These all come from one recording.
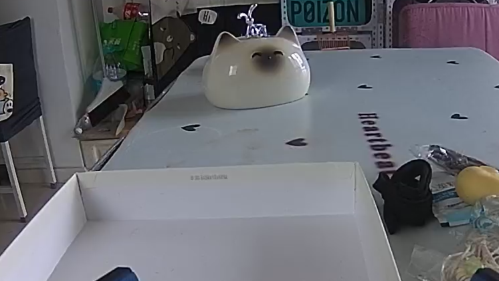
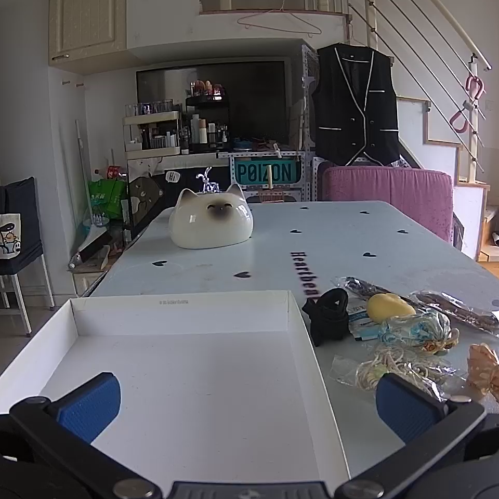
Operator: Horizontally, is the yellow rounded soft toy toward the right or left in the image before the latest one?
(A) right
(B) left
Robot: A
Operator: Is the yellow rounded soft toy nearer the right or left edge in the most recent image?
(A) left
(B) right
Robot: B
